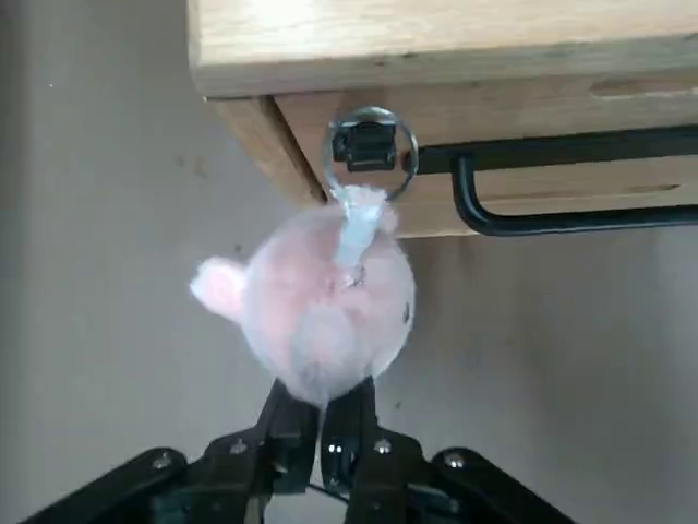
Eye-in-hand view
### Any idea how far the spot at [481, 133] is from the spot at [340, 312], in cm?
8.2 cm

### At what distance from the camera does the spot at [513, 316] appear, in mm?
408 mm

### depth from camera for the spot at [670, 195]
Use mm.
274 mm

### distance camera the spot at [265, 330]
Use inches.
5.3 in

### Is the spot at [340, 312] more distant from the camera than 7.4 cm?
yep

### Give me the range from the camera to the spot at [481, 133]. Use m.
0.152 m

